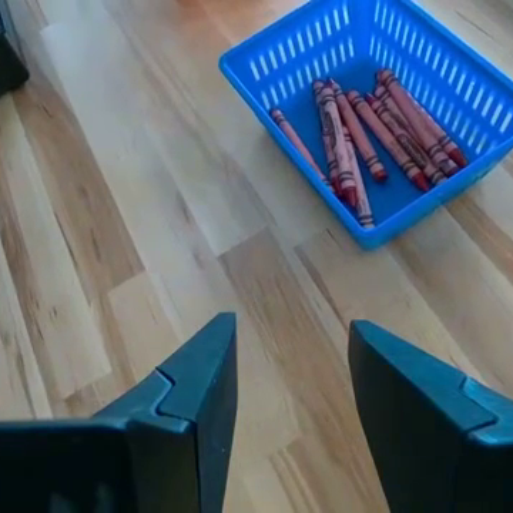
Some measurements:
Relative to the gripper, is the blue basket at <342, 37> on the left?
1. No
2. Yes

1.

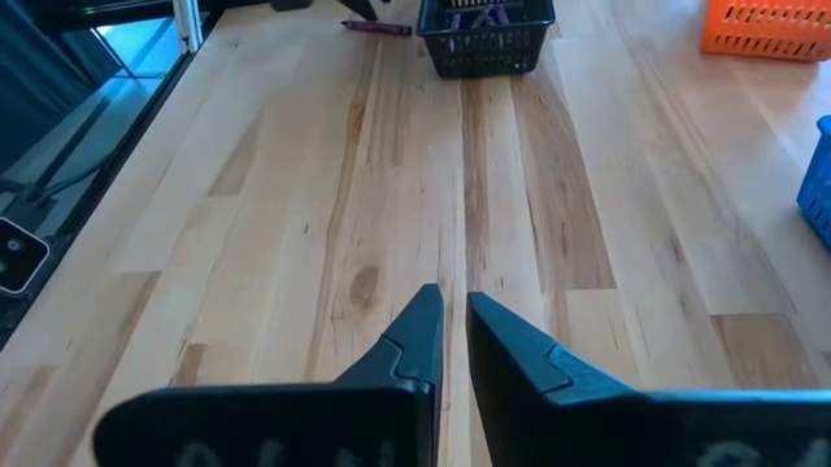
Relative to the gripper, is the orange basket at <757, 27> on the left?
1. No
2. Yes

1.

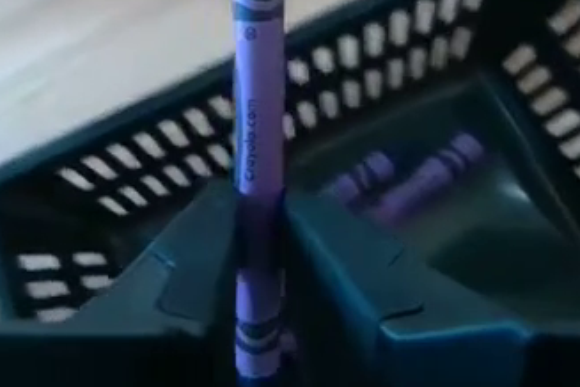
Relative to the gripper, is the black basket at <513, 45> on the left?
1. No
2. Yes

1.

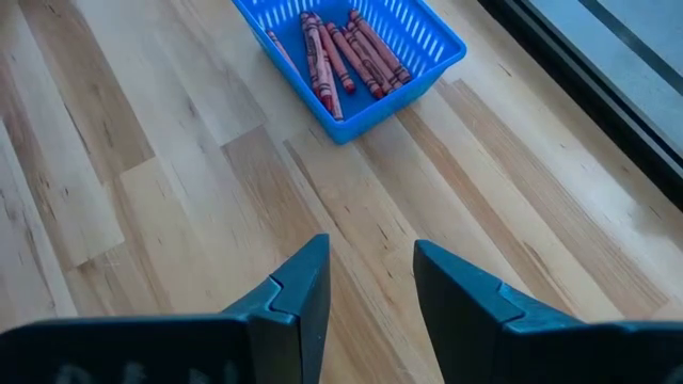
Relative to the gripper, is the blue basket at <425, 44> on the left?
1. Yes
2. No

2.

